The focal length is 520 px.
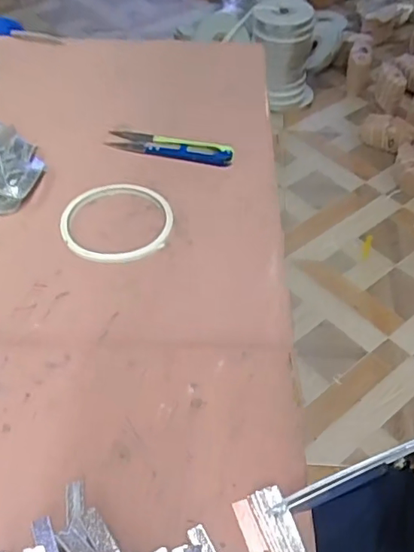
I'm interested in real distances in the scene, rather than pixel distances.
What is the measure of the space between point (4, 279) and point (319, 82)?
6.085ft

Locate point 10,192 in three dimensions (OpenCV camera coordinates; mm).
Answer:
(-158, -63, 455)

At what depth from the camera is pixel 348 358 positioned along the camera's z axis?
47.97 inches

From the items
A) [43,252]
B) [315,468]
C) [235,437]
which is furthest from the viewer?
[315,468]

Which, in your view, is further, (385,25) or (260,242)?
(385,25)

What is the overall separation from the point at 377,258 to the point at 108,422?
1.298m

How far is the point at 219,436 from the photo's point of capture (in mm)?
289

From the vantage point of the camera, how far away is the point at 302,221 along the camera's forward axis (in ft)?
5.017

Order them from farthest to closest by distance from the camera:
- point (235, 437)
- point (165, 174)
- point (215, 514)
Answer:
point (165, 174), point (235, 437), point (215, 514)

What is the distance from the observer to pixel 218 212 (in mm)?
470

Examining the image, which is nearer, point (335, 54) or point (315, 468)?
point (315, 468)

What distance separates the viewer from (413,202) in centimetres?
162.6

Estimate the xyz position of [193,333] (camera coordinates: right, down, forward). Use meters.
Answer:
(-0.010, 0.041, 0.360)

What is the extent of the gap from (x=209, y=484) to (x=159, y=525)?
3.4 centimetres

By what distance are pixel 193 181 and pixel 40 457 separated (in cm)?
29.4

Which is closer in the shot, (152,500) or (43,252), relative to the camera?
(152,500)

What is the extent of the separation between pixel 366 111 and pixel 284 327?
5.831 ft

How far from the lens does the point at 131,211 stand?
0.466 m

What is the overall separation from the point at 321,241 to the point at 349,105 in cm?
74.6

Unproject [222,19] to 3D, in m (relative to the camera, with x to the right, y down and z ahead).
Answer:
(0.058, -0.842, 2.015)

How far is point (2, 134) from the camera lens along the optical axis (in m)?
0.495

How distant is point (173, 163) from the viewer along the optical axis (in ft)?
1.674

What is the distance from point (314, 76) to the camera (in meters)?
2.067
